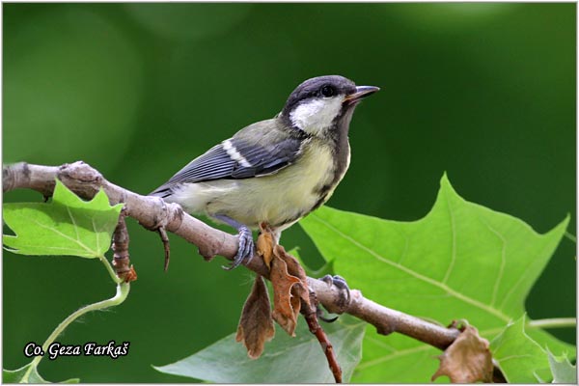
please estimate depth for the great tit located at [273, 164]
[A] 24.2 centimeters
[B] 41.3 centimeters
B
